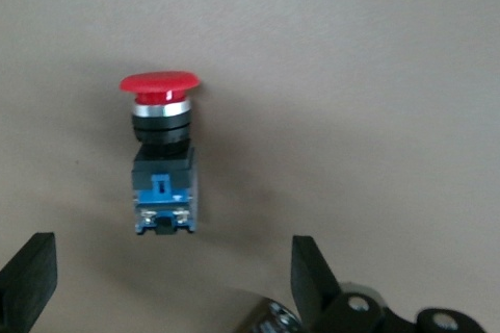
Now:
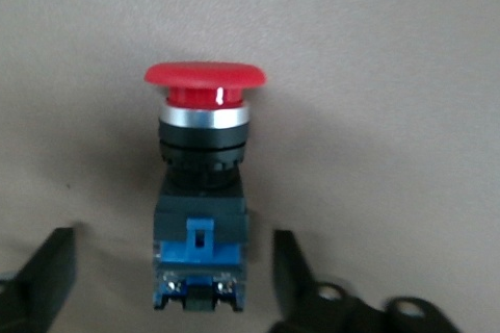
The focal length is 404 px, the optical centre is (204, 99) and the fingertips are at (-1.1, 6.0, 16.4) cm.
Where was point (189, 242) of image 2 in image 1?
[155, 189]
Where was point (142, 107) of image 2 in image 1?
[124, 104]
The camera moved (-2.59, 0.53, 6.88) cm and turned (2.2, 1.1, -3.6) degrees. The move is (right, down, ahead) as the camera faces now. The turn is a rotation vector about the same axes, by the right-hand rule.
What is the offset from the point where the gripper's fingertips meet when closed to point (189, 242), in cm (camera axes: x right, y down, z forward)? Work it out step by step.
Same point in image 1: (155, 189)
Lens distortion: small
Corrected for the turn = (155, 189) rotated by (-2.2, -1.1, 3.6) degrees = (141, 202)
Disparity in x = 141 - 189 = -48 px
Pixels from centre = 141 - 204 = -63 px
Depth = (focal length * move right - pixels from centre * move ahead) / disparity = (404 * (-2.59) - (-63) * 6.88) / (-48) = (-1046.36 - (-433.44)) / (-48) = -612.92 / (-48) = 12.8 cm
Right of the camera = (x - centre x) * depth / focal length = (189 - 204) * 12.8 / 404 = -0.5 cm
Down from the camera = (y - centre y) * depth / focal length = (242 - 99) * 12.8 / 404 = 4.5 cm
From the fingertips = (right, down, depth) - fingertips = (-0.5, 4.5, 12.8) - (-1.1, 6.0, 16.4) = (0.6, -1.5, -3.6) cm
Is that point where the fingertips would close? maybe
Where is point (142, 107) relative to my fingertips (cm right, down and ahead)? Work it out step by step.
Same point in image 1: (124, 104)
Lens distortion: small
Corrected for the turn = (124, 104) rotated by (-2.2, -1.1, 3.6) degrees = (115, 114)
Disparity in x = 115 - 142 = -27 px
Pixels from centre = 115 - 204 = -89 px
Depth = (focal length * move right - pixels from centre * move ahead) / disparity = (404 * (-2.59) - (-89) * 6.88) / (-27) = (-1046.36 - (-612.32)) / (-27) = -434.04 / (-27) = 16.1 cm
Right of the camera = (x - centre x) * depth / focal length = (142 - 204) * 16.1 / 404 = -2.5 cm
Down from the camera = (y - centre y) * depth / focal length = (107 - 99) * 16.1 / 404 = 0.3 cm
From the fingertips = (right, down, depth) - fingertips = (-2.5, 0.3, 16.1) - (-1.1, 6.0, 16.4) = (-1.4, -5.7, -0.3) cm
Is that point where the fingertips would close? no
